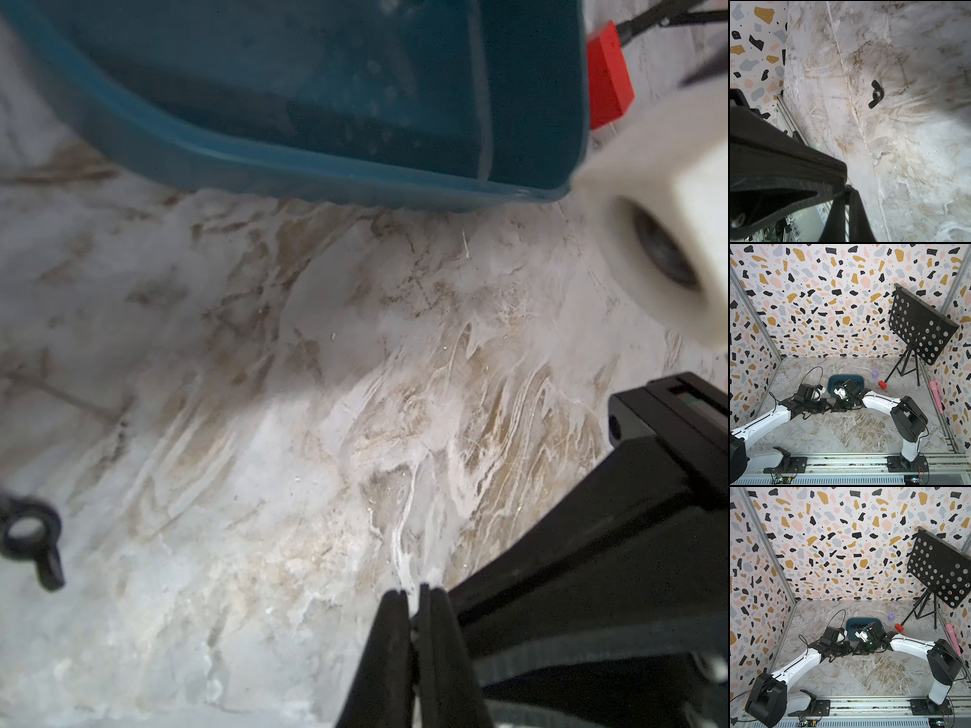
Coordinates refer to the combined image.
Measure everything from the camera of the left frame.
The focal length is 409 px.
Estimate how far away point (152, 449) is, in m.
0.151
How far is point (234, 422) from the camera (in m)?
0.170
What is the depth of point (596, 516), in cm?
9.7
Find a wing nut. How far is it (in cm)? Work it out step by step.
Pixel: (23, 535)
Edges: (12, 494), (49, 591)
Apparent span = √((49 − 12)² + (591 − 494)²) = 104 px
Real span ≈ 3.2 cm
Distance from the camera = focal length × real span ÷ apparent span = 409 × 3.2 ÷ 104 = 12.6 cm
